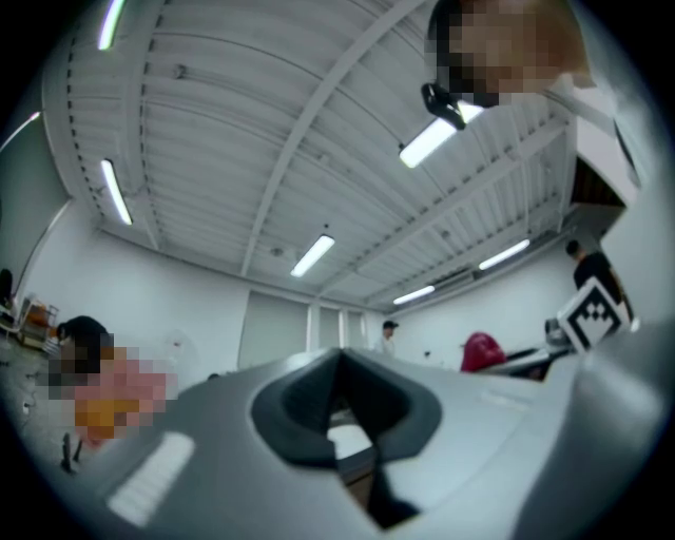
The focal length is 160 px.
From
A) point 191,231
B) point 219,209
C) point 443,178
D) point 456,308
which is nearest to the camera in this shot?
point 443,178

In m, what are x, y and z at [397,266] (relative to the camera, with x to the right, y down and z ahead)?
(1.250, -0.071, 3.241)

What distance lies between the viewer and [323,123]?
111.7 cm

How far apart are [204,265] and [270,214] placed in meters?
1.953

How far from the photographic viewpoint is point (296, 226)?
2216mm

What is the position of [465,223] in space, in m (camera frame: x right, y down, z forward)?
(2.087, -0.765, 2.135)

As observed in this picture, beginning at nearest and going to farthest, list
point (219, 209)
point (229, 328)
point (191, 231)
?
point (219, 209) < point (191, 231) < point (229, 328)

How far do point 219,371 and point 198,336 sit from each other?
73.0 cm

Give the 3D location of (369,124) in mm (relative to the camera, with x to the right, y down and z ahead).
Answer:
(285, -1308, 1124)

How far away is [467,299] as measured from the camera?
3586 millimetres

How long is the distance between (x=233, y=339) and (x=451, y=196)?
4.214 metres

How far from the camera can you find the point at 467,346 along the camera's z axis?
157 mm

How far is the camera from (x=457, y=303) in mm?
3797

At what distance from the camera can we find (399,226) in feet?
7.401

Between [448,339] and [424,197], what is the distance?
3974mm

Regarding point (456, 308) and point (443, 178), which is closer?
point (443, 178)

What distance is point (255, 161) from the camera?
136.8 centimetres

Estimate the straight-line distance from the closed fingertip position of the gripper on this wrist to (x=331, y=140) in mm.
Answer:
1706

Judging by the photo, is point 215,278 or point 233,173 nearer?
point 233,173

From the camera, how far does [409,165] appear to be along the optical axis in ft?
3.849

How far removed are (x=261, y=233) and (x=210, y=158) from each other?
4.135ft

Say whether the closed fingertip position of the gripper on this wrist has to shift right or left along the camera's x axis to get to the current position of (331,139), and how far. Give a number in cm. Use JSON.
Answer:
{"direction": "left", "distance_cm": 6.7}

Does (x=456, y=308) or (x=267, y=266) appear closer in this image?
(x=267, y=266)

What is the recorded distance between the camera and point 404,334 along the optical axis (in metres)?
4.831

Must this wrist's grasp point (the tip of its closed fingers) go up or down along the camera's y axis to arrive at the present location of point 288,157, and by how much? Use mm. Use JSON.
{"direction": "up", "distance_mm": 1085}

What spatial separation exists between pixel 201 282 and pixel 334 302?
10.554ft

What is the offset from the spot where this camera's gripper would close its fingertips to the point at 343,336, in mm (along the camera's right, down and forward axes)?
(133, 1742, 3925)
